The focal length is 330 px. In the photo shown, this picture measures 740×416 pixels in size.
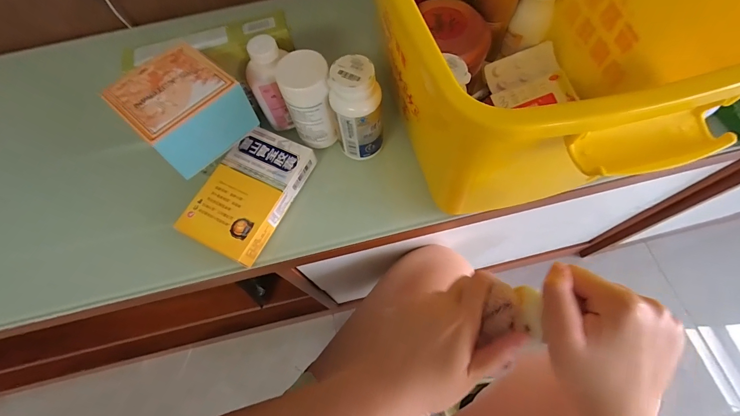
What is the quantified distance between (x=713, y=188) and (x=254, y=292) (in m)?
0.701

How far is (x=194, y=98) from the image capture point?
0.264 metres

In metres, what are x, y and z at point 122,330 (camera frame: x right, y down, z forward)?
(-0.395, 0.196, 0.523)

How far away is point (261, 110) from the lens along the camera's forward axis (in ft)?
1.190

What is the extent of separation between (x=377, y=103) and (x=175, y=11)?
40.8cm

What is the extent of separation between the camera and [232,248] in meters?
0.308

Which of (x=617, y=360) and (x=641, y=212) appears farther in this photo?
(x=641, y=212)

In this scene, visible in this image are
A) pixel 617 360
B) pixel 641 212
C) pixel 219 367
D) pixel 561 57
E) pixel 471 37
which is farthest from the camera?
pixel 219 367

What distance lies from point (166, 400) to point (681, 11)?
1.053 metres

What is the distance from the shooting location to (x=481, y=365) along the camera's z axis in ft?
0.762

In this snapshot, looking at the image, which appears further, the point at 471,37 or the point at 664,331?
the point at 471,37

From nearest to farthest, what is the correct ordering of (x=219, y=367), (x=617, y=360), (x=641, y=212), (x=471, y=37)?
(x=617, y=360) → (x=471, y=37) → (x=641, y=212) → (x=219, y=367)

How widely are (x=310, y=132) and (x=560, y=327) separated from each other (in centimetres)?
27.8

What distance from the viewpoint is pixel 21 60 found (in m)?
0.514

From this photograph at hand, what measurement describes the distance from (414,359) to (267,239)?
18.5 centimetres

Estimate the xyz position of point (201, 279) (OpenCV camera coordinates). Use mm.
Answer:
(-173, 73, 335)

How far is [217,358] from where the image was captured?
779 millimetres

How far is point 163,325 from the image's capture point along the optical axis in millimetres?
548

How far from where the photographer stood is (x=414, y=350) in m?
0.246

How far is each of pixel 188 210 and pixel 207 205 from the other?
0.019 meters

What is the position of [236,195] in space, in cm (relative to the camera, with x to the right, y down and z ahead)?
(-13.4, -1.2, 32.9)

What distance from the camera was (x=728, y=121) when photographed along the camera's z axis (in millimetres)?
358

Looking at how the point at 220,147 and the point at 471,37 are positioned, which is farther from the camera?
the point at 471,37
